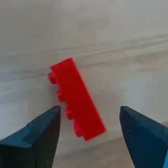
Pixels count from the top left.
The left/right displacement of the red block at <77, 99> relative to the tool tip is one centimetre to the left.
The approach depth from the fingertips to the red block at <77, 99> is about two centimetres.
